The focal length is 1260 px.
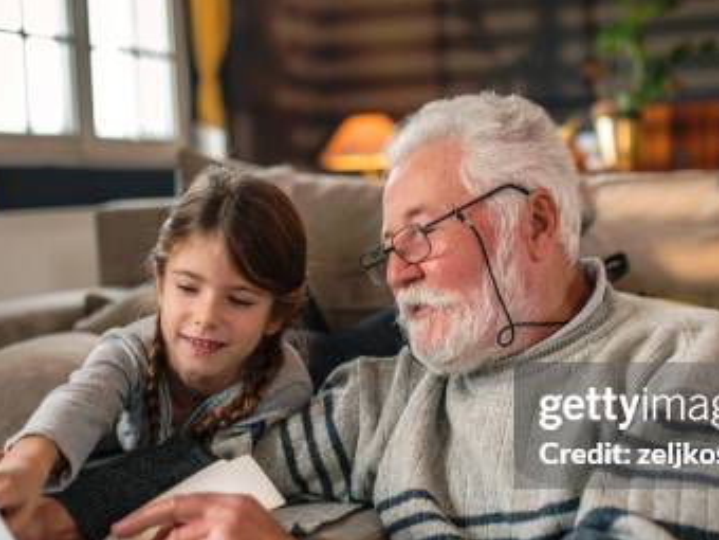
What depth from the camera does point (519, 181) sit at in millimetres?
1507

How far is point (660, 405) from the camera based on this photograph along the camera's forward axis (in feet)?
4.28

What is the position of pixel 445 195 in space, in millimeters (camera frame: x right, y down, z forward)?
(102, -88, 1498)

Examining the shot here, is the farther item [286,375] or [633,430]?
[286,375]

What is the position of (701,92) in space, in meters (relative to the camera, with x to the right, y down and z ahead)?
(1.83, -0.95, 6.69)

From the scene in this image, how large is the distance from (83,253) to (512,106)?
3098 mm

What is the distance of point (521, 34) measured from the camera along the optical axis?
7.08m

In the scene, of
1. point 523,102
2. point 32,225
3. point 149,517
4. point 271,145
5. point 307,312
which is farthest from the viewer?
point 271,145

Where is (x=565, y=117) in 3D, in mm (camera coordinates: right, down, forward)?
(1150, -849, 6984)

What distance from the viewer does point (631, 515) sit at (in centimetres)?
120

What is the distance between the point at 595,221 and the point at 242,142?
12.4 ft

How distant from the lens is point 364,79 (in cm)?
737

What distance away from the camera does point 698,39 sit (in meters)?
6.70

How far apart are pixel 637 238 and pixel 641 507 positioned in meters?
1.47

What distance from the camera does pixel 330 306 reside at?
263 cm

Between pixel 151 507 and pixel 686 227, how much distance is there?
1.61 m

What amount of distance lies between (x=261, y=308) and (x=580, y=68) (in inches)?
217

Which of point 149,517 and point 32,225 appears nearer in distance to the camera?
point 149,517

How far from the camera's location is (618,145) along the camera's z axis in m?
3.77

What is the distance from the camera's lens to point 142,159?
528cm

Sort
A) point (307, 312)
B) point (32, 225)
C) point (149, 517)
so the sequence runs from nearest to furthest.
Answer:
1. point (149, 517)
2. point (307, 312)
3. point (32, 225)

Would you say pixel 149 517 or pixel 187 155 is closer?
pixel 149 517

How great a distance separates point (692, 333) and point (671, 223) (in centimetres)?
128
